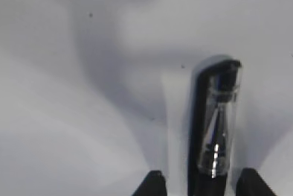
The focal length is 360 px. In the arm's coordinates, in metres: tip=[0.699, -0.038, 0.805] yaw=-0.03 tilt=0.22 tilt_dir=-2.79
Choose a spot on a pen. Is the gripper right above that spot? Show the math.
Pen: at (217, 125)
Going straight down, the gripper lands at: (198, 180)
Error right in the picture ≈ 0.005 m
Error up in the picture ≈ 0.021 m
Picture right, in the arm's axes = (cos(yaw), sin(yaw)) = (cos(-0.03), sin(-0.03)) = (1.000, -0.030)
Picture up, in the arm's axes = (-sin(yaw), cos(yaw)) = (0.030, 1.000)
Move = error right × picture right + error up × picture up = 0.005 × (1.000, -0.030) + 0.021 × (0.030, 1.000) = (0.006, 0.021) m
Goal = tip + move = (0.699, -0.038) + (0.006, 0.021) = (0.705, -0.017) m
Distance to move = √(0.006² + 0.021²) = 0.022 m
Lined up (within 0.02 m)? 0.022 ≥ 0.02, so no
